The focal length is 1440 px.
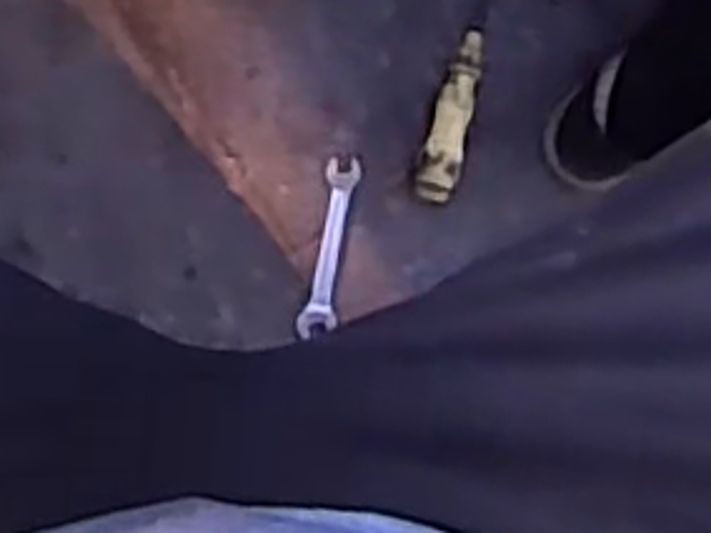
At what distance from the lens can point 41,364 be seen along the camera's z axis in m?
0.589

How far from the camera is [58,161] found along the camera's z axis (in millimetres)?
1052

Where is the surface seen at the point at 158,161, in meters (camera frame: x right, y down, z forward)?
(-0.145, -0.078, 1.060)

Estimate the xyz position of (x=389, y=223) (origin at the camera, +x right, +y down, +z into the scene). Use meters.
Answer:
(0.025, -0.032, 1.092)

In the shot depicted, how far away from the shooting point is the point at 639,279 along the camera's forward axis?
599 millimetres

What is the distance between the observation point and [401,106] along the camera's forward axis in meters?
1.093

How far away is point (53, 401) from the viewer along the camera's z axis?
0.590 meters

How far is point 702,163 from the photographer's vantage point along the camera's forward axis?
2.065 ft

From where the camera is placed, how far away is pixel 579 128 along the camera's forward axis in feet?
3.495

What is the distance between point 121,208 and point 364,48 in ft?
0.728

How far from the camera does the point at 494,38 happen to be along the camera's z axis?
43.10 inches

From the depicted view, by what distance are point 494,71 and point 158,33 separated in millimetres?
255

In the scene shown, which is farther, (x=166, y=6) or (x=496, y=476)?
(x=166, y=6)

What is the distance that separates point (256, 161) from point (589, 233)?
495 millimetres

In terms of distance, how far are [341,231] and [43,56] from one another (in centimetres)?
25.7

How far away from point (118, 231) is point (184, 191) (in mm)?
57

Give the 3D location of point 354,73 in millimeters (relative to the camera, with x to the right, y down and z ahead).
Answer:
(-1, -147, 1100)

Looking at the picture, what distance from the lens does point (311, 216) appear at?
109.2 centimetres

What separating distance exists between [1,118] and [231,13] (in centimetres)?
19.1

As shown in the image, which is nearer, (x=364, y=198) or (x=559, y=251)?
(x=559, y=251)
